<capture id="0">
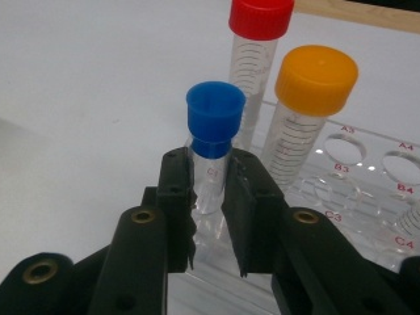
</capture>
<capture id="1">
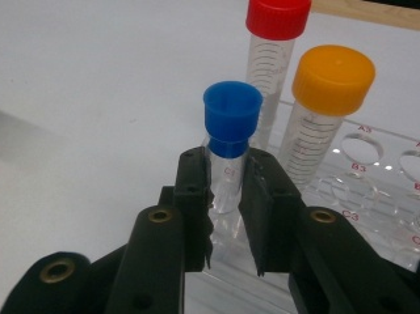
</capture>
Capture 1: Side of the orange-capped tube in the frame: right.
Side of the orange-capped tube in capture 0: right.
